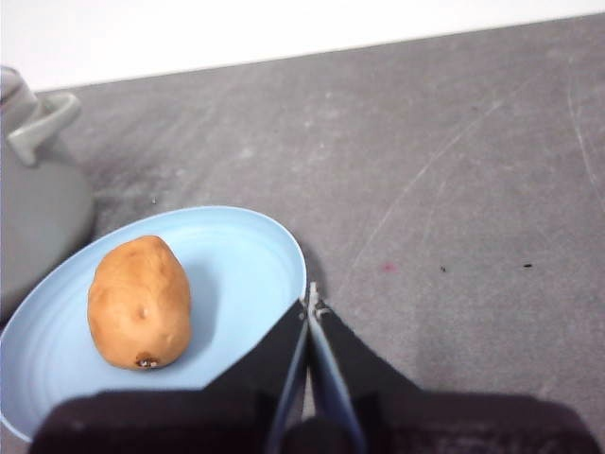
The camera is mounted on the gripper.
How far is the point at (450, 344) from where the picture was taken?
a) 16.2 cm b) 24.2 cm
b

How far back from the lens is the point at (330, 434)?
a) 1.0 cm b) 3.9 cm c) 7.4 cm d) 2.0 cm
c

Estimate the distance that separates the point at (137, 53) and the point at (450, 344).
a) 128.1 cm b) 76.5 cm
b

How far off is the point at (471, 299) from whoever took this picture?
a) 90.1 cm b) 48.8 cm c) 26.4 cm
c

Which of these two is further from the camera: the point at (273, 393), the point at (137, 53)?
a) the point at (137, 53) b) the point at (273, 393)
a

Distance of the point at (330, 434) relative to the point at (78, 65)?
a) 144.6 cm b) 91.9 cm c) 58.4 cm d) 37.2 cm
b

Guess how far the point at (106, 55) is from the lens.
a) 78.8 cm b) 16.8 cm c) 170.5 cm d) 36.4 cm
a

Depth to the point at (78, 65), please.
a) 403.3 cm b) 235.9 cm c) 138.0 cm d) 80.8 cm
d

